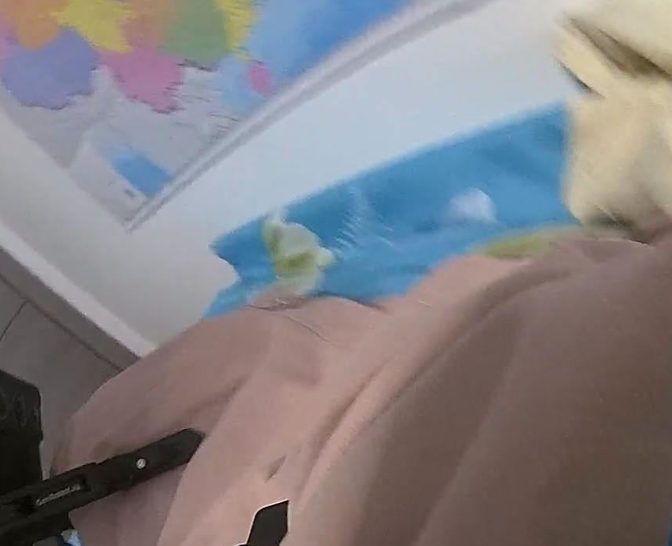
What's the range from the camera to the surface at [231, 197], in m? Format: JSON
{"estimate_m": 0.619}
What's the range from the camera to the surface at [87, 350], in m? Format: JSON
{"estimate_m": 1.368}
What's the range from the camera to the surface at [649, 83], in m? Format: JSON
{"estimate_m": 0.165}
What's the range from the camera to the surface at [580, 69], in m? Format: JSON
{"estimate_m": 0.244}
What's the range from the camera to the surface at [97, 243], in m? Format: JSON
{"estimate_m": 0.993}
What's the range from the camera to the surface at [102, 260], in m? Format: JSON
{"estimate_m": 1.063}
